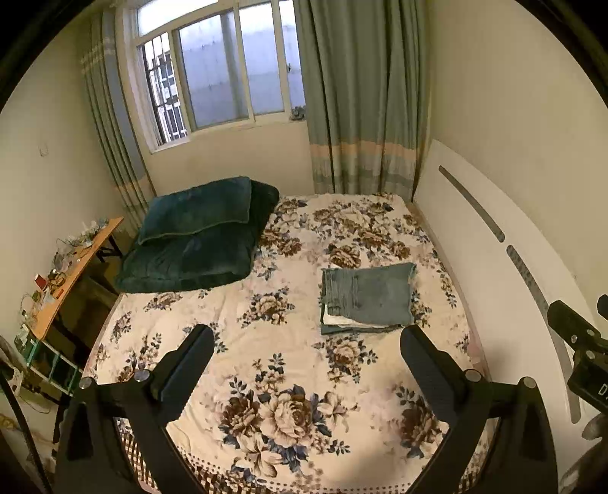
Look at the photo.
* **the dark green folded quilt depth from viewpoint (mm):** 1147
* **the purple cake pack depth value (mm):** Not found
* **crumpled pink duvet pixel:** Not in this picture
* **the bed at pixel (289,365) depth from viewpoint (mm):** 775
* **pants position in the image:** (369,295)
